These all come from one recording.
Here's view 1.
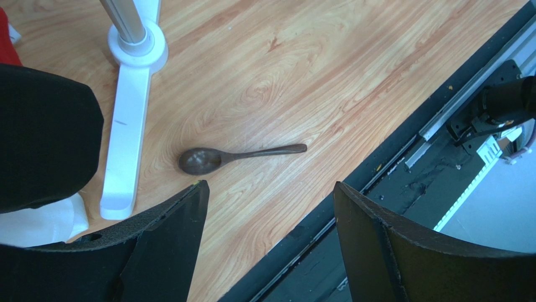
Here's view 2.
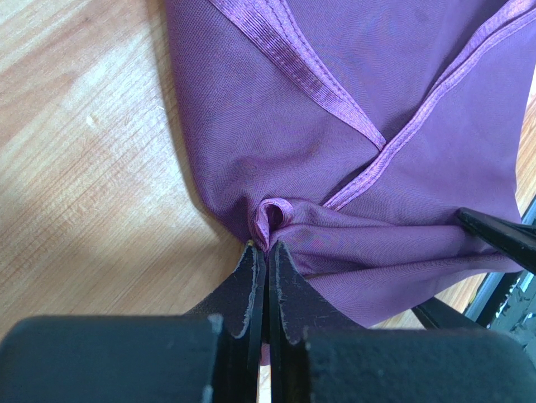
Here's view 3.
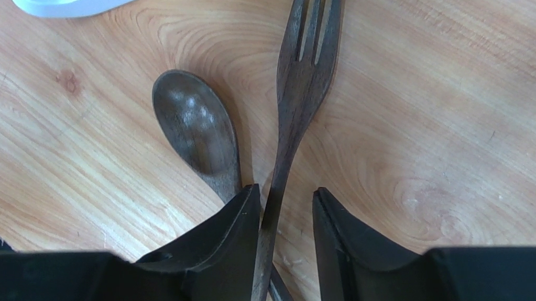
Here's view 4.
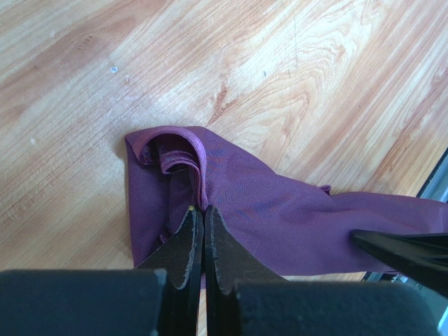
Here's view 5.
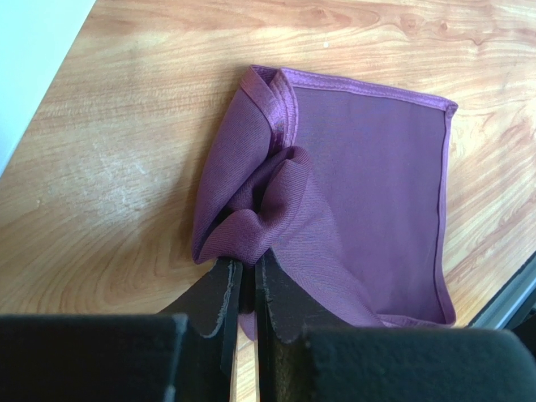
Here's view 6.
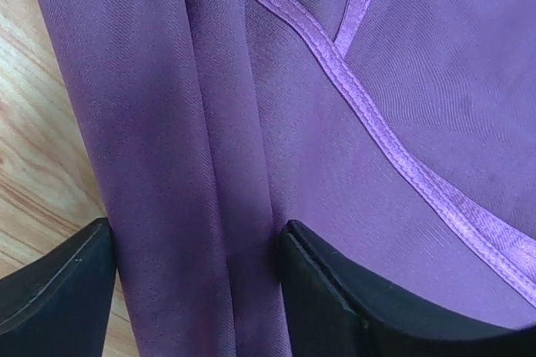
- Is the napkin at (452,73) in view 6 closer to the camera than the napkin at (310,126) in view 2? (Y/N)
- N
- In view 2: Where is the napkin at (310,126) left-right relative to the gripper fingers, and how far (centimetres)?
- 1.8 centimeters to the right
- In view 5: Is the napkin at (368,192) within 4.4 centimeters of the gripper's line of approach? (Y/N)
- N
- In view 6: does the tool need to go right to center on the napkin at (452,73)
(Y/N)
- Y
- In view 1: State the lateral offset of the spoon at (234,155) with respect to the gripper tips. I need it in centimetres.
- 4.6 centimeters to the left
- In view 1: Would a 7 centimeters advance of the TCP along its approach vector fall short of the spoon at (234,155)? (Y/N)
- Y
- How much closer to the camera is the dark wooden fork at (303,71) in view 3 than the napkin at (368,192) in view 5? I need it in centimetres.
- 7.9 centimeters
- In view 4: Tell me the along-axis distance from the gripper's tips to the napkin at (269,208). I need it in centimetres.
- around 2.1 centimeters
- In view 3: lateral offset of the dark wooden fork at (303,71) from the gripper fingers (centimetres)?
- 0.7 centimeters to the right
